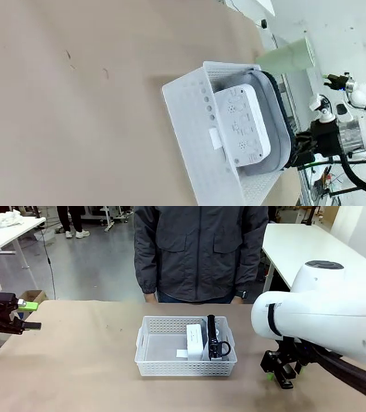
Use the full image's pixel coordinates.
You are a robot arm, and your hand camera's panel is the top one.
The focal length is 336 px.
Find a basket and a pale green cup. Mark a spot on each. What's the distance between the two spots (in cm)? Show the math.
Basket: pixel (196, 129), depth ~ 44.0 cm
Pale green cup: pixel (287, 58), depth ~ 87.7 cm
Gap in the image plane ~ 32.8 cm
Depth gap = 87.7 - 44.0 = 43.7 cm
Total distance = sqrt(gap in the image plane**2 + depth gap**2) = sqrt(32.8**2 + 43.7**2) = 54.6 cm
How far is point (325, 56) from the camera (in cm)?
297.8
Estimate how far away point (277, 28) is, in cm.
312.8
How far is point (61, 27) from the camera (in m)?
0.302
